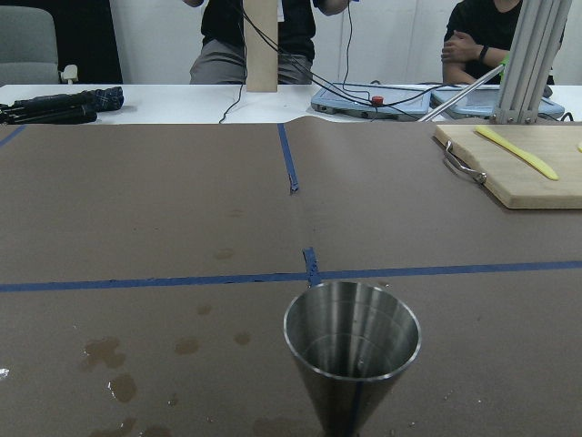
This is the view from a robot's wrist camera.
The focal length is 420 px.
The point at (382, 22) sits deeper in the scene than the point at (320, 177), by 1.874m.
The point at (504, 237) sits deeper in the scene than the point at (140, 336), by 0.121m.
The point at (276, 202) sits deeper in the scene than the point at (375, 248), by 0.072m.
